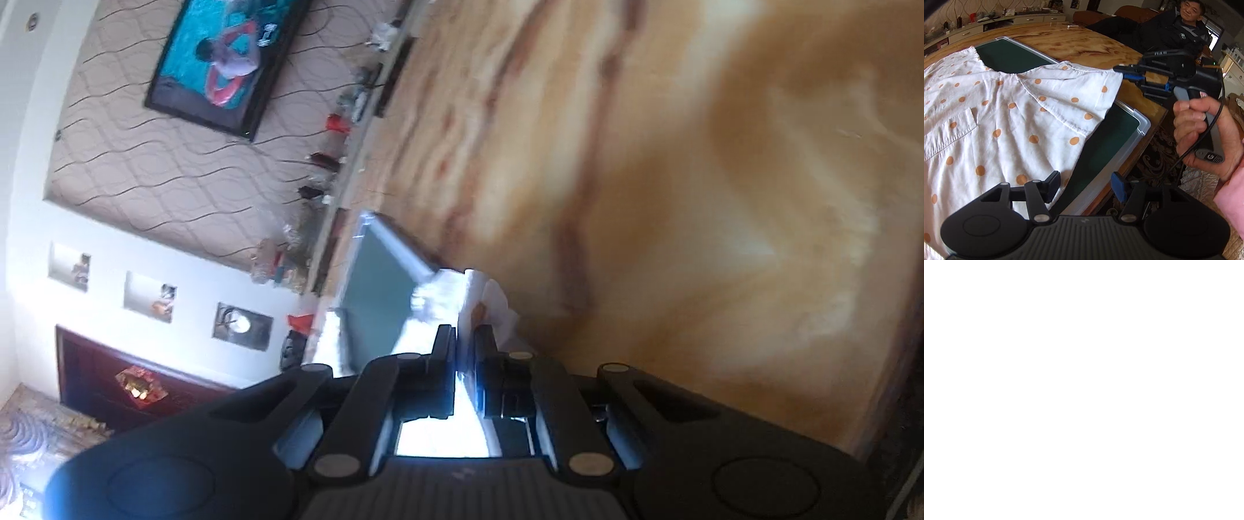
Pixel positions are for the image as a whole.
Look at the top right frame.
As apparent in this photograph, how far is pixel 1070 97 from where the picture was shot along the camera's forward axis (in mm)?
246

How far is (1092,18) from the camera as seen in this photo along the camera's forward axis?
47.72 inches

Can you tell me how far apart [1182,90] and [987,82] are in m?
0.336

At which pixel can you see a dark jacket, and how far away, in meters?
(1174, 34), 0.765 meters

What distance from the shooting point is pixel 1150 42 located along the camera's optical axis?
92.2cm

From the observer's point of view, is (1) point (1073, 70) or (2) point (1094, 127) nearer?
(2) point (1094, 127)

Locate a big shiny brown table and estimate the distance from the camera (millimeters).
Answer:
(1076, 44), 478 millimeters

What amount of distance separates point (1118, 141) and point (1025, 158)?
13.5cm

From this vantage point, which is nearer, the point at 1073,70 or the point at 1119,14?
the point at 1073,70

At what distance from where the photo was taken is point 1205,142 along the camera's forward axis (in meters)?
0.143

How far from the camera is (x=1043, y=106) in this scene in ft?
0.722

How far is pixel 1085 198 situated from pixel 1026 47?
427mm

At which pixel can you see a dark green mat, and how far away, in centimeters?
(1104, 136), 22.4 centimeters

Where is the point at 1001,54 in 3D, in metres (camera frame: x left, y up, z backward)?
(0.228, 0.228, -0.310)

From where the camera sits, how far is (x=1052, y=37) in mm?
487

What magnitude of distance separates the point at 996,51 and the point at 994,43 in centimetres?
9.3

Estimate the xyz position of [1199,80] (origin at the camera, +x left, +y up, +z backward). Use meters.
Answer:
(-0.167, 0.085, -0.158)

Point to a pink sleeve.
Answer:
(1232,202)

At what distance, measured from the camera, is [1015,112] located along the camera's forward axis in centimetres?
20.1

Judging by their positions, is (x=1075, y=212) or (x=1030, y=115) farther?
(x=1030, y=115)

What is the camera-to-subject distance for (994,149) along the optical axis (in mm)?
159
